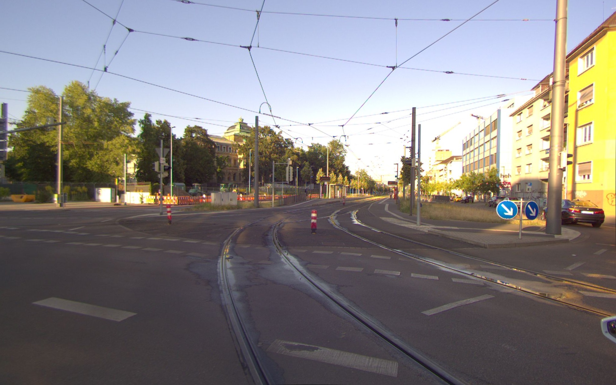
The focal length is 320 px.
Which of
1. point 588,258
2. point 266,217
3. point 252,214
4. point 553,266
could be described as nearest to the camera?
point 553,266

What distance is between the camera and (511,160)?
177ft

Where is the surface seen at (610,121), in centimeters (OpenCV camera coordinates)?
(2485, -587, 2613)

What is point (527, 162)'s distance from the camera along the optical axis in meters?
47.8

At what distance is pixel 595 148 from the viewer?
27047 millimetres

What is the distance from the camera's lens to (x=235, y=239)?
9310 millimetres

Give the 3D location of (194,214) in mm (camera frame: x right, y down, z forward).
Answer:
(-6428, 1072, 17606)

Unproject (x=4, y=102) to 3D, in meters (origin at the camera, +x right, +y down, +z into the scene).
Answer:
(-20.53, -5.97, 21.22)

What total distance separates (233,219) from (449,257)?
10499 millimetres

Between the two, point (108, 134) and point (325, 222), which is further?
point (108, 134)

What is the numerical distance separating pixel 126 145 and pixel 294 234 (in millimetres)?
60296

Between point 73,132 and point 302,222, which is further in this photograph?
point 73,132

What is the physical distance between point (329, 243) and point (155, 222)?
8.41 m

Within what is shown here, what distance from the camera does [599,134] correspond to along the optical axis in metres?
26.5

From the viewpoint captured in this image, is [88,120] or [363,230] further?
[88,120]

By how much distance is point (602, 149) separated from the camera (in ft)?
86.4

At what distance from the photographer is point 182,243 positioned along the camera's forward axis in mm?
8420

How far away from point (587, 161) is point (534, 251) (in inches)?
1097

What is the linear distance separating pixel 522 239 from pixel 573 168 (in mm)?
28482

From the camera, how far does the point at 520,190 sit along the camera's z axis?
1944 inches

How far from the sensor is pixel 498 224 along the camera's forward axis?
47.6 ft

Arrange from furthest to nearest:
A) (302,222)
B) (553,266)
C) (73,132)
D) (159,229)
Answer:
(73,132) > (302,222) > (159,229) > (553,266)

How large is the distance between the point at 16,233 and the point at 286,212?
495 inches
